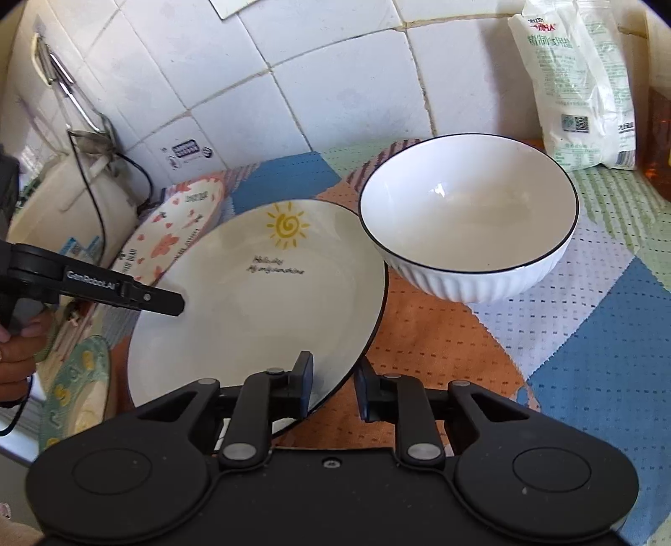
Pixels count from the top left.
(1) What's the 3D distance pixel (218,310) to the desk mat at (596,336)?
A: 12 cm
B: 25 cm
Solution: B
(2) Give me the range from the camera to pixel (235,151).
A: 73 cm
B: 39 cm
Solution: B
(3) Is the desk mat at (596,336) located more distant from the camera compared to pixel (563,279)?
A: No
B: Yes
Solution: A
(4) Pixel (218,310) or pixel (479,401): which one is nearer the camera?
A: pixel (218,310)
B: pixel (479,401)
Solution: B
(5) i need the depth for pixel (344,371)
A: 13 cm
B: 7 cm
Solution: A
